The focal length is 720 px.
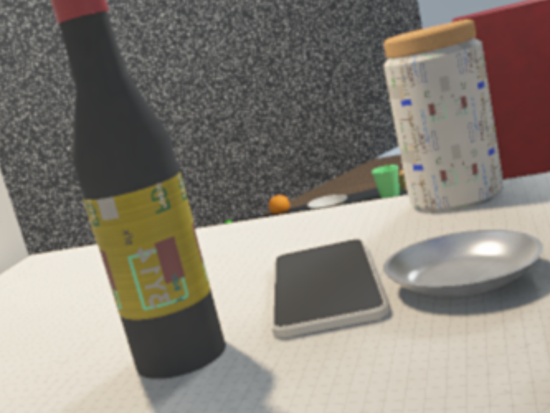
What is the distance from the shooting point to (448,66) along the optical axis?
58.4cm

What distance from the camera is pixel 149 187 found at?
15.70 inches

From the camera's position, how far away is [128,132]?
39.3cm

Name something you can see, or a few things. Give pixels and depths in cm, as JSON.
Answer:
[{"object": "phone", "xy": [324, 289], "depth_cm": 48.5}, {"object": "jar", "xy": [443, 118], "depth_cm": 59.4}, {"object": "bowl", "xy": [463, 261], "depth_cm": 49.1}, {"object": "bottle", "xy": [136, 199], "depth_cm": 39.7}]

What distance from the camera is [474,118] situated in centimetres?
59.8

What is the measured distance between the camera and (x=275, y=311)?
0.467m

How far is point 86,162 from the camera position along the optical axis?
1.295 feet

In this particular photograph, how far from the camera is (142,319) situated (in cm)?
41.5
